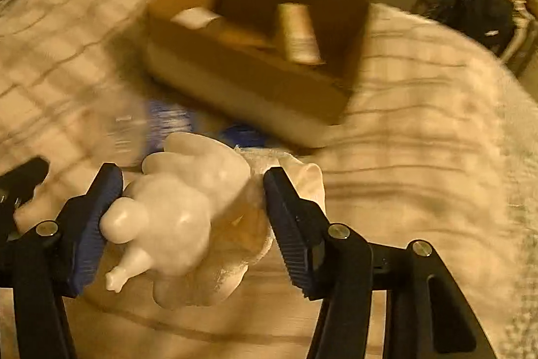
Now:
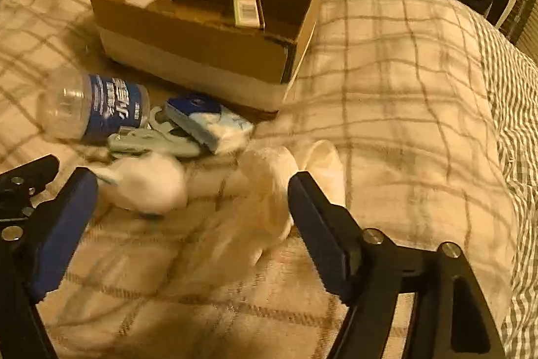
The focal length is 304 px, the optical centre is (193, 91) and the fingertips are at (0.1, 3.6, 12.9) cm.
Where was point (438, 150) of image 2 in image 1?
[462, 198]
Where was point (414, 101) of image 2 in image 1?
[444, 149]
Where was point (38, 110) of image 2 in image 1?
[82, 131]
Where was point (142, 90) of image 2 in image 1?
[193, 119]
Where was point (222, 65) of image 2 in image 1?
[276, 100]
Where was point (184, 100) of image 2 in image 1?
[235, 131]
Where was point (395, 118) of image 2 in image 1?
[427, 165]
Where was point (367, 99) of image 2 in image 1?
[402, 143]
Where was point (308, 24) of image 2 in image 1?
[353, 63]
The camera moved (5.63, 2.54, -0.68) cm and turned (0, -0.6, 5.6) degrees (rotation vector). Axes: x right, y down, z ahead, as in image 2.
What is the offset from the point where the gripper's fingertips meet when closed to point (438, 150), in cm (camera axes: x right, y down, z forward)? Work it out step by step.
In image 1: (462, 198)
Lens distortion: too large to triangulate
Estimated depth ≈ 17.8 cm
Right of the camera ≈ 19.4 cm
Down from the camera ≈ 4.7 cm
Offset = (right, down, depth) − fingertips = (19.4, 4.7, 17.8) − (0.1, 3.6, 12.9) = (19.3, 1.1, 4.9) cm
Is that point where the fingertips would close? no
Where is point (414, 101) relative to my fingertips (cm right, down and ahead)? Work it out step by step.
In image 1: (444, 149)
Lens distortion: too large to triangulate
Estimated depth ≈ 24.4 cm
Right of the camera ≈ 22.1 cm
Down from the camera ≈ 1.0 cm
Offset = (right, down, depth) − fingertips = (22.1, 1.0, 24.4) − (0.1, 3.6, 12.9) = (22.0, -2.6, 11.5) cm
Is that point where the fingertips would close? no
